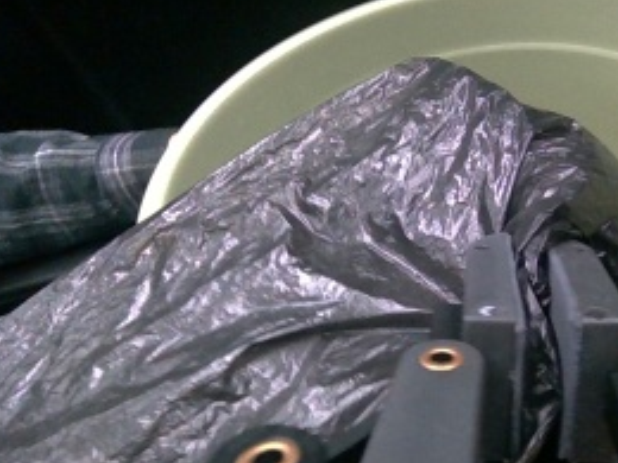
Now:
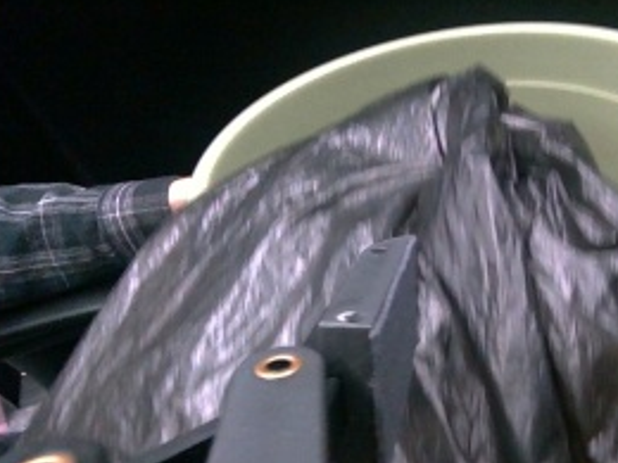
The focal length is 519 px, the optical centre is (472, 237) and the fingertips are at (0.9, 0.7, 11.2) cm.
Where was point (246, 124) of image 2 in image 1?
[238, 87]
